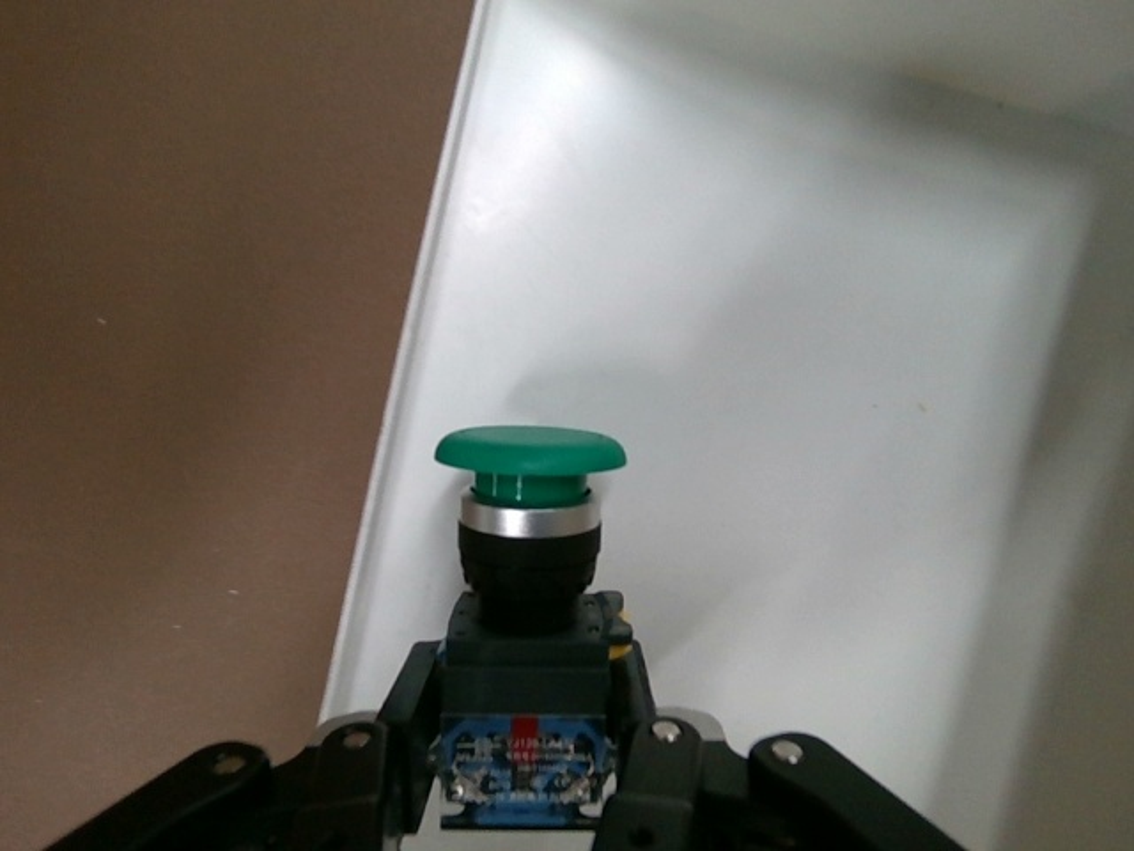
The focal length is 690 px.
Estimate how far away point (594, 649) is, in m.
0.135
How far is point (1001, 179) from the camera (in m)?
0.173
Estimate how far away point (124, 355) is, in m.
0.246
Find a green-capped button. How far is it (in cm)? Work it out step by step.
Pixel: (525, 465)
Edges: (454, 467), (619, 467)
Span in pixels = 619 − 454 = 165 px
Physical span ≈ 3.2 cm
Depth = focal length × physical span ÷ span in pixels = 690 × 3.2 ÷ 165 = 13.4 cm
